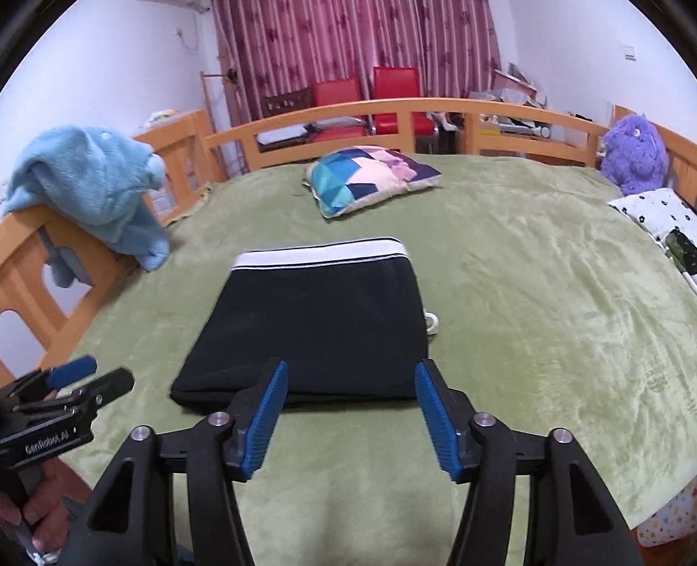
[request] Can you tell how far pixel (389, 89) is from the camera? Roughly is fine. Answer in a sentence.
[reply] The range from the camera to pixel (389, 89) is 1.77 m.
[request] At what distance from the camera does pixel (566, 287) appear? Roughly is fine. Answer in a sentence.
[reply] The distance from the camera to pixel (566, 287) is 0.40 m.
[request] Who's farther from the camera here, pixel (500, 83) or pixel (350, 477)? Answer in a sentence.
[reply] When pixel (500, 83) and pixel (350, 477) are compared by camera distance, the farther is pixel (500, 83).
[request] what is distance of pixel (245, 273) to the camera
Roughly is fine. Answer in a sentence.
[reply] Pixel (245, 273) appears at a camera distance of 0.47 m.
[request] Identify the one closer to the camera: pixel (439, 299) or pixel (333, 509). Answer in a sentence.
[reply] Of pixel (439, 299) and pixel (333, 509), nearest the camera position is pixel (333, 509).
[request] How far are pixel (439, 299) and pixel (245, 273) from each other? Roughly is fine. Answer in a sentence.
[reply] Pixel (245, 273) lies at a distance from pixel (439, 299) of about 0.33 m.
